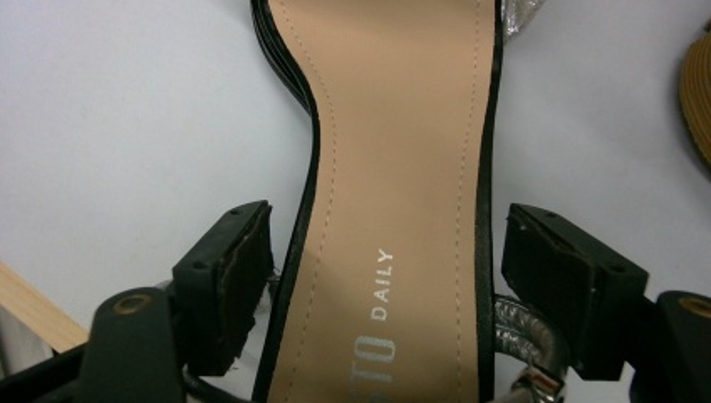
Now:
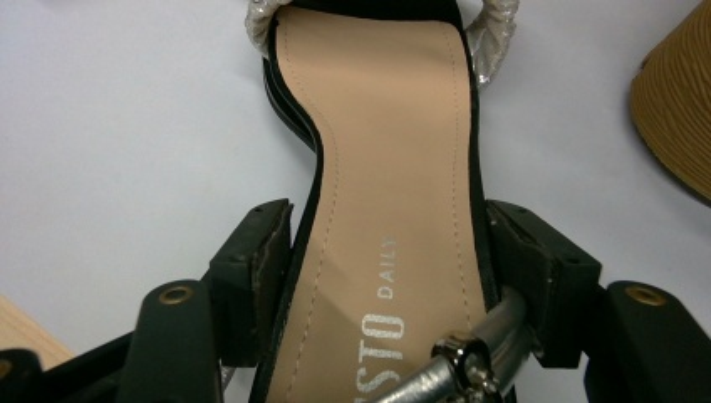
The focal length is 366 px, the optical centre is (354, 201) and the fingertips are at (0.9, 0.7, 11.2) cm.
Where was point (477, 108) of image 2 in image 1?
[499, 69]
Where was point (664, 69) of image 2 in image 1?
out of view
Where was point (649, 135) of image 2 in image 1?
[694, 115]
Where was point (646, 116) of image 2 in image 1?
[696, 92]
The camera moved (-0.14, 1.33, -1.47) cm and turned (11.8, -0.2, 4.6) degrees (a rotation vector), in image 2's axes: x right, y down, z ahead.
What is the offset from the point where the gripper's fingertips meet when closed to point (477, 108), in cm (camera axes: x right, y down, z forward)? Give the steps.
Same point in image 1: (499, 69)
Lens distortion: small
Corrected for the turn = (499, 69) rotated by (-11.8, 0.2, -4.6) degrees = (485, 139)
Shift in y = 139 − 108 = 31 px
Pixels from centre = 139 − 201 = -62 px
Depth = (focal length × move down − pixels from centre × move ahead) ÷ shift = (366 × 1.33 − (-62) × (-1.47)) ÷ 31 = (486.78 − 91.14) ÷ 31 = 395.64 ÷ 31 = 12.8 cm
Right of the camera = (x − centre x) × depth ÷ focal length = (477 − 354) × 12.8 ÷ 366 = 4.3 cm
Down from the camera = (y − centre y) × depth ÷ focal length = (108 − 201) × 12.8 ÷ 366 = -3.3 cm
Offset = (right, down, depth) − fingertips = (4.3, -3.3, 12.8) − (0.9, 0.7, 11.2) = (3.4, -4.0, 1.6) cm
Is that point where the fingertips would close? no
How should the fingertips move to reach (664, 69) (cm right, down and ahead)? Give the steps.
Same point in image 1: out of view, so can't triangulate
Estimated depth ≈ 12.9 cm
Right of the camera = (x − centre x) × depth ÷ focal length = (664 − 354) × 12.9 ÷ 366 = 10.9 cm
Down from the camera = (y − centre y) × depth ÷ focal length = (69 − 201) × 12.9 ÷ 366 = -4.7 cm
Offset = (right, down, depth) − fingertips = (10.9, -4.7, 12.9) − (0.9, 0.7, 11.2) = (10.0, -5.4, 1.7) cm
Is that point where the fingertips would close? no
